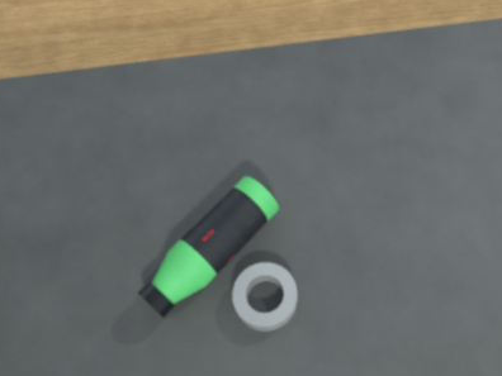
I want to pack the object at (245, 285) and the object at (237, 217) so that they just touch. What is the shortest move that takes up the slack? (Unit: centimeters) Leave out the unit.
1.5
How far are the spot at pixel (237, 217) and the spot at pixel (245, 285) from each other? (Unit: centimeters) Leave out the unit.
5.8
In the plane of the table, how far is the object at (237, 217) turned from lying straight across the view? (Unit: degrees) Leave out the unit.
47
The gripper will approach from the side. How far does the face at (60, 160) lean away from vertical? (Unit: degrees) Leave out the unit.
90
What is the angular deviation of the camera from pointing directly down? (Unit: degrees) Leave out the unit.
26
